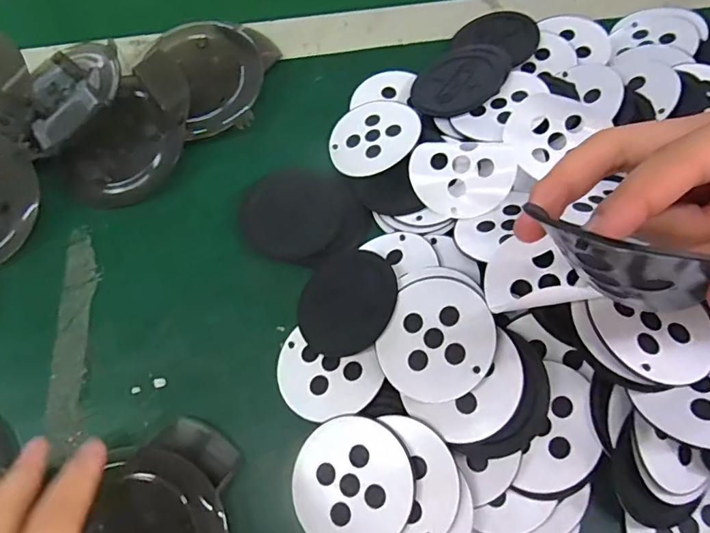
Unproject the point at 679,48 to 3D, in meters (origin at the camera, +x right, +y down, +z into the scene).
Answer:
(0.216, -0.145, 0.309)

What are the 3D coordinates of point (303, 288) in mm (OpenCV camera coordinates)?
(-30, 13, 299)

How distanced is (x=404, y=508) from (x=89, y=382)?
186mm

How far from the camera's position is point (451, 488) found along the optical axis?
0.23 metres

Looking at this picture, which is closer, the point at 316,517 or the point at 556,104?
the point at 316,517

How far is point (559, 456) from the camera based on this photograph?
23.9 cm

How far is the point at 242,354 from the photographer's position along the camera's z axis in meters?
0.29

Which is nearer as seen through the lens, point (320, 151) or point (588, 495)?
point (588, 495)

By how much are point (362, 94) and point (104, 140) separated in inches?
6.69

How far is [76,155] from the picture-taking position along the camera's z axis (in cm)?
32.6

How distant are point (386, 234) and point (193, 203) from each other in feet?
0.41

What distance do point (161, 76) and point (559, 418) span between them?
0.30m

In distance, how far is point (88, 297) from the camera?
1.014ft

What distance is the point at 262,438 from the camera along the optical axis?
10.52 inches

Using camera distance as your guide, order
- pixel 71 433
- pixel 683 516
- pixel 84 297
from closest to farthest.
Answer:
pixel 683 516
pixel 71 433
pixel 84 297

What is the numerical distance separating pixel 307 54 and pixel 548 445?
30.5 centimetres

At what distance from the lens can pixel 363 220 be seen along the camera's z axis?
309 mm

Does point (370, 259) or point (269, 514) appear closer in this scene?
point (269, 514)

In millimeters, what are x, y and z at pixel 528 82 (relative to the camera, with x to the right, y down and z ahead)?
(112, -118, 306)

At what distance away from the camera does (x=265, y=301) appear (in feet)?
0.99

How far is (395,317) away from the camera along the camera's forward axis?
26.3 centimetres

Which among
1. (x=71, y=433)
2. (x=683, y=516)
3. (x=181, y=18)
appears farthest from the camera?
(x=181, y=18)
